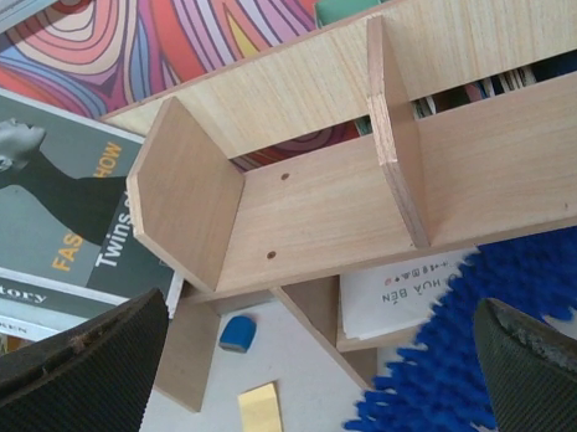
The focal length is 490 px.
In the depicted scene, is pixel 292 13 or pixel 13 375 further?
pixel 292 13

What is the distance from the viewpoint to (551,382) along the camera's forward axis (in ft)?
0.308

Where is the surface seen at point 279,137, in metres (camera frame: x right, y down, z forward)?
(-0.007, -0.072, 0.465)

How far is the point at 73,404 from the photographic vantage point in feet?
0.316

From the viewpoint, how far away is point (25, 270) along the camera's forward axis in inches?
14.61

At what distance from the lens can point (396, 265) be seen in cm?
48.9

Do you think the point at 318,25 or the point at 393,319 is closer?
the point at 393,319

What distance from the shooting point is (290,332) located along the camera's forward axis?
67.4 centimetres

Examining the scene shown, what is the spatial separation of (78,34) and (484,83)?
53.0cm

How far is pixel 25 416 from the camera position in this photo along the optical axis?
0.081m

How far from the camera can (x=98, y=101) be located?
0.764 meters

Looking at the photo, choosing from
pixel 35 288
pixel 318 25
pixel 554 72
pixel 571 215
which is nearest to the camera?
pixel 571 215

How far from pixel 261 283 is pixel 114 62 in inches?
18.58

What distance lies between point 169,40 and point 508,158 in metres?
0.514

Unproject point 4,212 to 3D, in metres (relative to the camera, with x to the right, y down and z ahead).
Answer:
(-0.216, -0.002, 0.390)

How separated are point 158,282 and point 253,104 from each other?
17.2 centimetres

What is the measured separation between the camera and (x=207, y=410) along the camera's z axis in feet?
2.146

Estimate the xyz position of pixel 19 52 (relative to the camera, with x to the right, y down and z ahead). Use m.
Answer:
(-0.362, -0.219, 0.705)

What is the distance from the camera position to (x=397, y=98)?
1.126ft

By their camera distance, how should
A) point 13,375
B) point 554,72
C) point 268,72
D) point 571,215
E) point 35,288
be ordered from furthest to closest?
point 554,72
point 268,72
point 35,288
point 571,215
point 13,375

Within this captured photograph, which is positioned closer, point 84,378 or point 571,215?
point 84,378

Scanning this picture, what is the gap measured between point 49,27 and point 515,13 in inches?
23.28

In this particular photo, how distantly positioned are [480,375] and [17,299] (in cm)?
34.5
